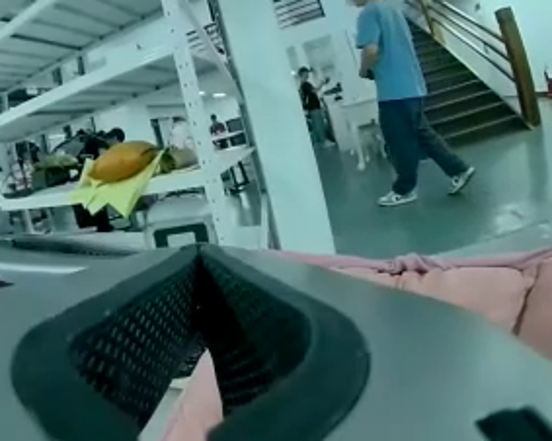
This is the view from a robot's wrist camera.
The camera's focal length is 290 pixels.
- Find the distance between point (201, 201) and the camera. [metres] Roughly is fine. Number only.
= 1.2
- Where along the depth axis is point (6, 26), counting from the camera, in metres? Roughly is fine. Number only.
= 0.8
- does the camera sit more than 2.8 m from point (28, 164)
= No
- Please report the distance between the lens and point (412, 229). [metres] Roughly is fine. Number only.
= 1.9
